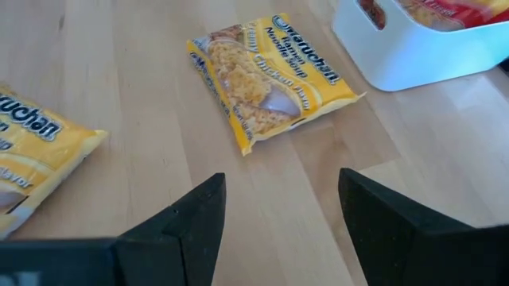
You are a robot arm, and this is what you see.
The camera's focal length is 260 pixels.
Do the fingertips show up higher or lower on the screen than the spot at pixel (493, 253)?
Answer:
higher
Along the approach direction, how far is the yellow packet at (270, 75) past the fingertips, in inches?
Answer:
~5.2 inches
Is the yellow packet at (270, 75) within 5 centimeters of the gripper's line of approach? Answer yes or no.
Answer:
yes
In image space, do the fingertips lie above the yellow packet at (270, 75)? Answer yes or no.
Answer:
no
